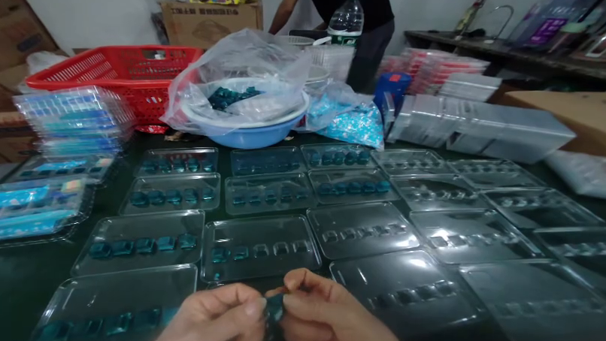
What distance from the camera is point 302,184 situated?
450mm

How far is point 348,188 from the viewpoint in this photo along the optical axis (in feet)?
1.476

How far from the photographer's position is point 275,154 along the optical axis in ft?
1.734

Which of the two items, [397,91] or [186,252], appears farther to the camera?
[397,91]

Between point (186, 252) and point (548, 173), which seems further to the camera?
point (548, 173)

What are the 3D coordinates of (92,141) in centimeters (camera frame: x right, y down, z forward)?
(-41.8, -7.9, 43.4)

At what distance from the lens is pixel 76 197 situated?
321mm

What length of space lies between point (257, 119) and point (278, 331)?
37.1 centimetres

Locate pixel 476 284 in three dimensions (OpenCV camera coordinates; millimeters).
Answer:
(218, 194, 324)

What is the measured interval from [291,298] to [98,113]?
0.532m

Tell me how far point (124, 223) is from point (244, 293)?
0.854 ft

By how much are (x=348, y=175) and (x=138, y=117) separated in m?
0.498

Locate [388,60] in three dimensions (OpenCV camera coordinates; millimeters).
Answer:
(334, -580, 982)

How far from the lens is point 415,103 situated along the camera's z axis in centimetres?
60.0

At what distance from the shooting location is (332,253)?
1.076ft

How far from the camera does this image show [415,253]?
1.132ft

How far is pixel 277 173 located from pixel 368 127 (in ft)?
0.945

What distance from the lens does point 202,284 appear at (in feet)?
0.895

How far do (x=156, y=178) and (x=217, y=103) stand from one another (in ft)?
0.811

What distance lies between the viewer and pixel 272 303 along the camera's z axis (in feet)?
0.649
